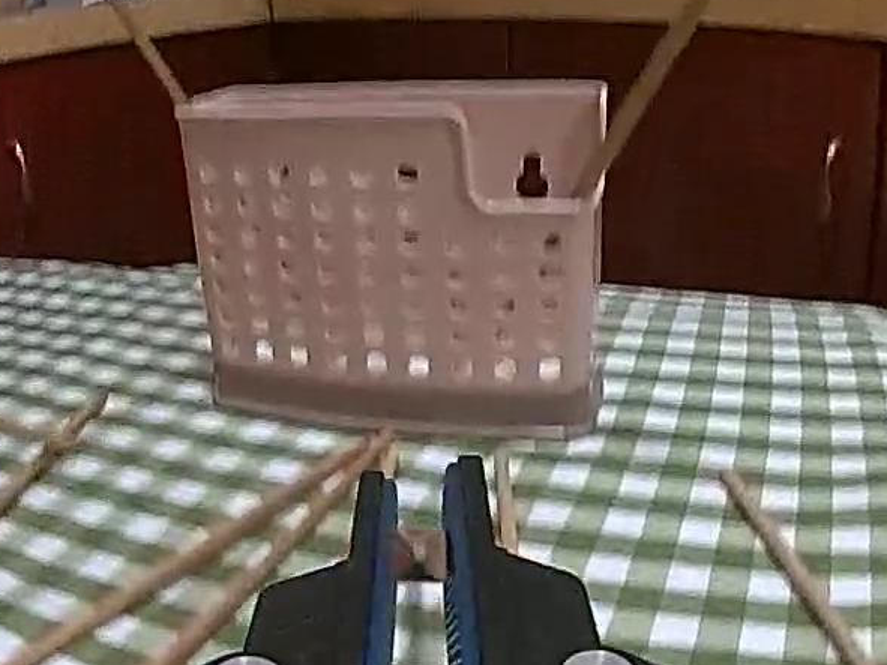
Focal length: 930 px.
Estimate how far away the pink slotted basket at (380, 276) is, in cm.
41.9
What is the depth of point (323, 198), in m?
0.386
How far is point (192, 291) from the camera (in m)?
0.606
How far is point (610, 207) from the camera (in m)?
0.827
